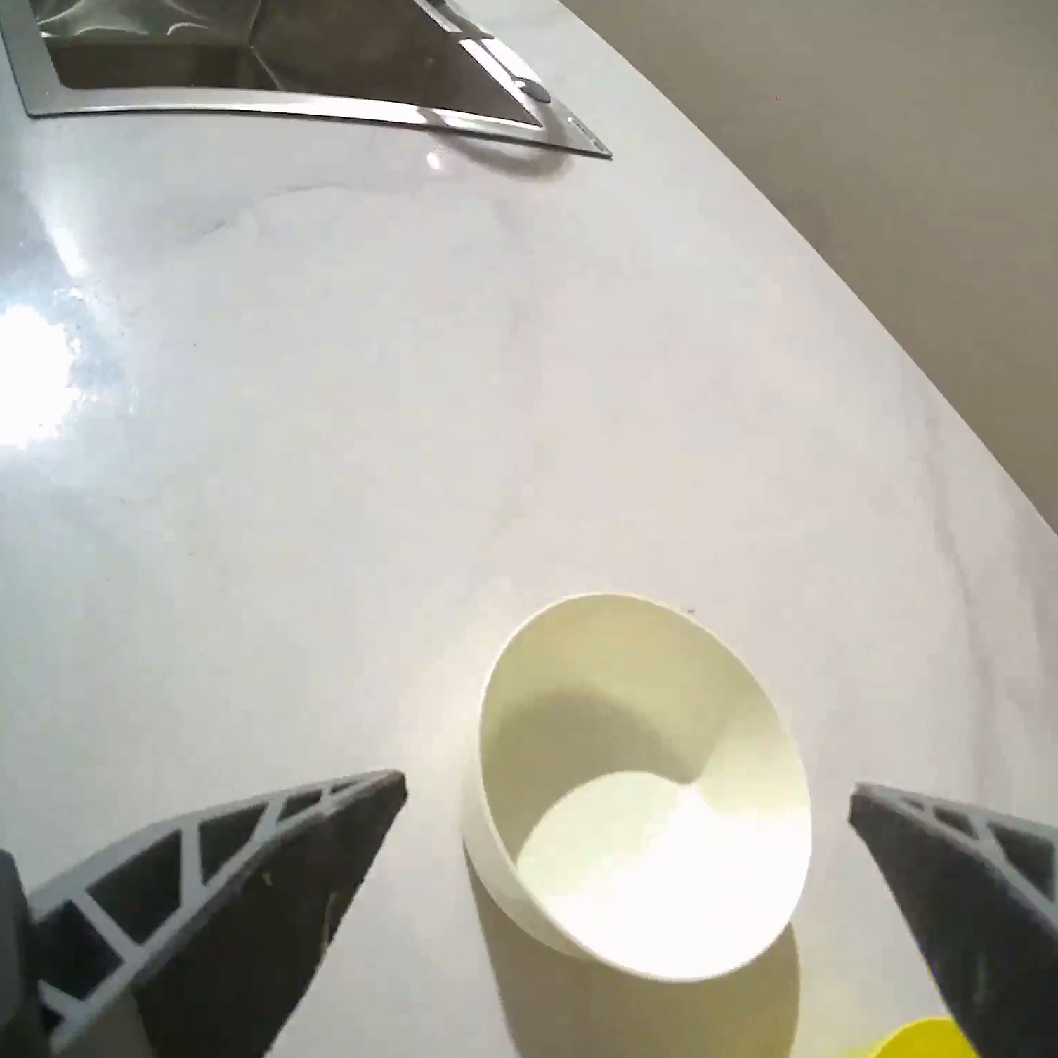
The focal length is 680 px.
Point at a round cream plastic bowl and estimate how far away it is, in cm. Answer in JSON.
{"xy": [644, 832], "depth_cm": 24.1}
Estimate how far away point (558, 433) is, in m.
0.33
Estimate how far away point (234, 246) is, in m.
0.28
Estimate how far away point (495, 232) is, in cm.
39.7
